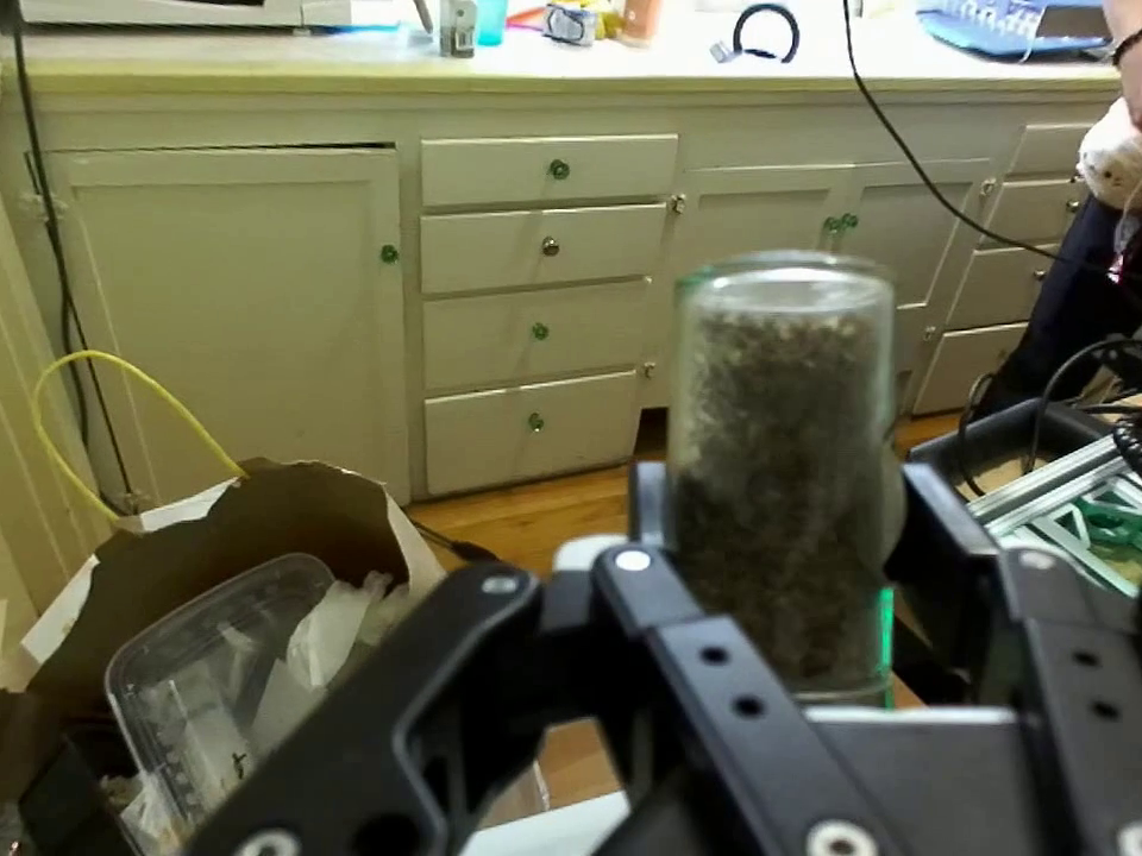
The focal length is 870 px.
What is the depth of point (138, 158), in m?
1.255
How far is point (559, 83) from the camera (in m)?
1.395
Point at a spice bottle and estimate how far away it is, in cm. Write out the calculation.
Pixel: (784, 394)
Edge pixels: (666, 469), (901, 481)
Size in the image = √((901 - 666)² + (481 - 469)²) = 235 px
True size ≈ 4.2 cm
Distance = focal length × true size / size in the image = 870 × 4.2 / 235 = 15.5 cm
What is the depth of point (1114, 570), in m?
0.640
